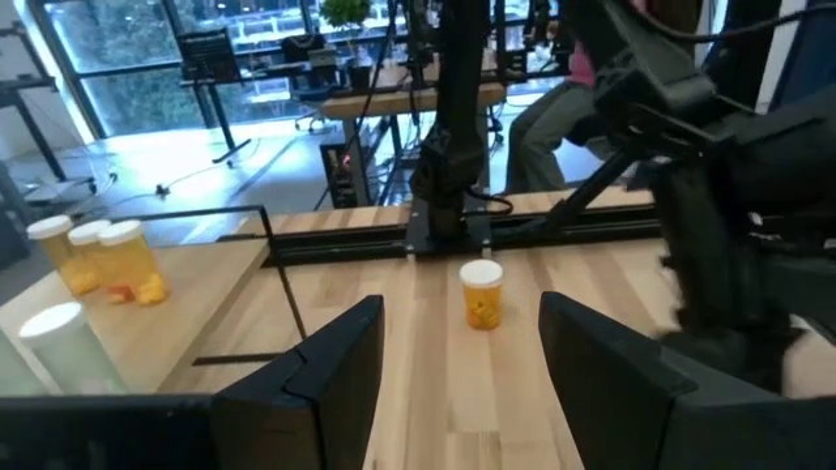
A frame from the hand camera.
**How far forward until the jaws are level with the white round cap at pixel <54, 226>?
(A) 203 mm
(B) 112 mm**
(A) 203 mm

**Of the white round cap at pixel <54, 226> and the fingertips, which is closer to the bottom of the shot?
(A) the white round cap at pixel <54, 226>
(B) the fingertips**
(B) the fingertips

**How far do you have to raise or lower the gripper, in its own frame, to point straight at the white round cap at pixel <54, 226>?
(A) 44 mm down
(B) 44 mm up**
(A) 44 mm down

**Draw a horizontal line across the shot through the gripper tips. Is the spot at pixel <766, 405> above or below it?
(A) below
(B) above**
(A) below

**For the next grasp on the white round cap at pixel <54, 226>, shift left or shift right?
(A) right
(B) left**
(B) left

